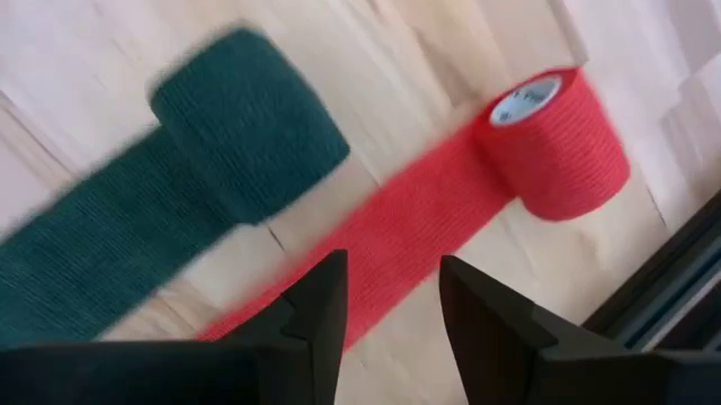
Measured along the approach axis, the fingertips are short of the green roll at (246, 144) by 0.3 inches.
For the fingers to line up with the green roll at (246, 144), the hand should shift 1.7 inches to the left.
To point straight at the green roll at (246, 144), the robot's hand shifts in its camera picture up.
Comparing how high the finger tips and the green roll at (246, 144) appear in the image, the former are lower.
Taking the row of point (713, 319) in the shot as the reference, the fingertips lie above it.
